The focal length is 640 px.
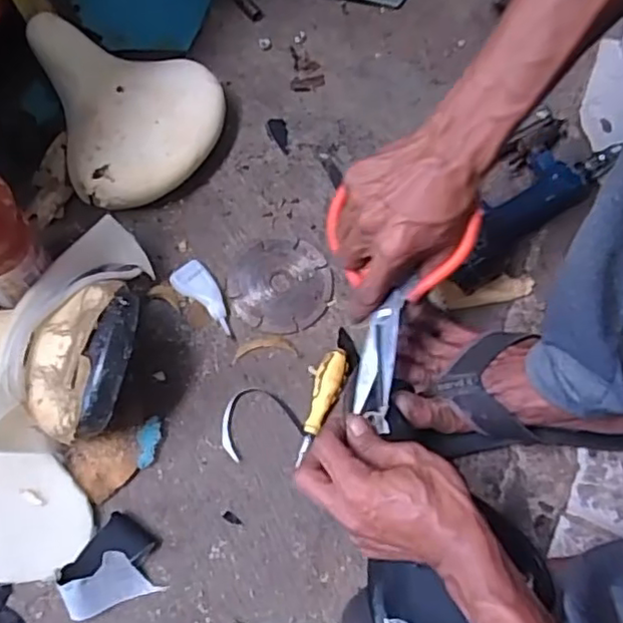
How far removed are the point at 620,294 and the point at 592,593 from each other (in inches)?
7.31

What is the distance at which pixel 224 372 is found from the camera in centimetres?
59.5

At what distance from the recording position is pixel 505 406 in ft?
1.854

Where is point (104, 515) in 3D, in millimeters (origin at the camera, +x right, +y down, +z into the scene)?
(-178, 174, 530)

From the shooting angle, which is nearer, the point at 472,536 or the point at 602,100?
the point at 472,536

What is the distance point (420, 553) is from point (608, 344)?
0.192 meters

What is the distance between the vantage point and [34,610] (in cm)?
50.4

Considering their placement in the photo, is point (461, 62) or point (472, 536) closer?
point (472, 536)

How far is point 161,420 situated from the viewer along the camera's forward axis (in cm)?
56.6

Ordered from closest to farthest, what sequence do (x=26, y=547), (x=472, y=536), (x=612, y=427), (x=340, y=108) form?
(x=472, y=536)
(x=26, y=547)
(x=612, y=427)
(x=340, y=108)

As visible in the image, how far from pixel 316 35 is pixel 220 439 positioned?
0.460m

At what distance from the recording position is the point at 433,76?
2.422 ft

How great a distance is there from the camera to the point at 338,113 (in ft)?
2.302

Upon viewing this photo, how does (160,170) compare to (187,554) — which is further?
(160,170)

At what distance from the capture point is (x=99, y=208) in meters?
0.618

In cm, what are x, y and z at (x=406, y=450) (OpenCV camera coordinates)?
(6.5, 10.0, 47.3)

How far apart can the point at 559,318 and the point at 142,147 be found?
1.275ft

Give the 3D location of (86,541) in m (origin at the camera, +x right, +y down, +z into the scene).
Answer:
(-0.190, 0.193, 0.519)

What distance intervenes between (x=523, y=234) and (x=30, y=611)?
0.576 metres

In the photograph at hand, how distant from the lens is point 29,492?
1.689ft

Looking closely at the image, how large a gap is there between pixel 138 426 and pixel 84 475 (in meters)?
0.061

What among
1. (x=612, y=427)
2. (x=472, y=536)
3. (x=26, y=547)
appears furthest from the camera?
(x=612, y=427)

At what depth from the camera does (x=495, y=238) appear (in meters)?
0.670
